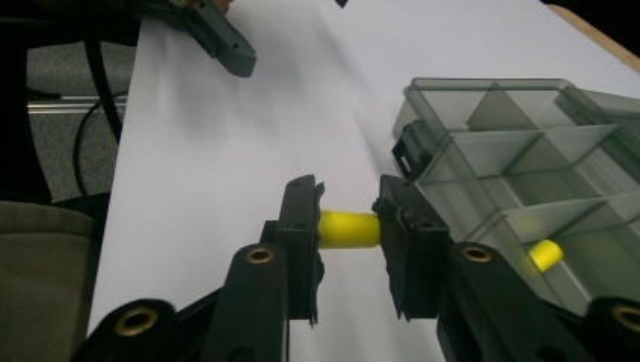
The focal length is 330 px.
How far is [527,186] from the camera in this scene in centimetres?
19.8

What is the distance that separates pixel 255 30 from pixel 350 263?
225 millimetres

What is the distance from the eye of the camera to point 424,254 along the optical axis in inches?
2.99

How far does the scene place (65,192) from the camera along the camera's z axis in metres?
0.912

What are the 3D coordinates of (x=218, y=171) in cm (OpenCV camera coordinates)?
(-5.7, -0.6, 18.6)

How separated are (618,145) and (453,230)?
131 millimetres

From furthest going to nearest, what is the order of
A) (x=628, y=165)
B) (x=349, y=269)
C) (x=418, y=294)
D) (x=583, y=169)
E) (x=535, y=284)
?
(x=583, y=169) > (x=628, y=165) > (x=349, y=269) > (x=535, y=284) > (x=418, y=294)

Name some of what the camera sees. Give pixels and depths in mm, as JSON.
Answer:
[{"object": "short plug", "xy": [347, 230], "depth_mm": 99}]

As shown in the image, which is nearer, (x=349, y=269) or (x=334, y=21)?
(x=349, y=269)

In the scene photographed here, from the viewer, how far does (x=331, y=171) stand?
199 millimetres

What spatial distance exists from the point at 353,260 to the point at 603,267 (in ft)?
0.405

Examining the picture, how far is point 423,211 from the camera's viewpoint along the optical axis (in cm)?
8.3

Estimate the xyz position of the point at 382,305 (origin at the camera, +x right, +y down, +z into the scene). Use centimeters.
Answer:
(3.0, 5.7, 15.2)

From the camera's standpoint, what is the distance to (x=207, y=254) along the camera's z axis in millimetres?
154

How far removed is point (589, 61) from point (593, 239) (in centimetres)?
29.9

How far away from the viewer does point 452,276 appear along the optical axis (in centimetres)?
6.8

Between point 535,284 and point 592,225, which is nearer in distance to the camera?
point 535,284

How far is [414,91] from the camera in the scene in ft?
0.634
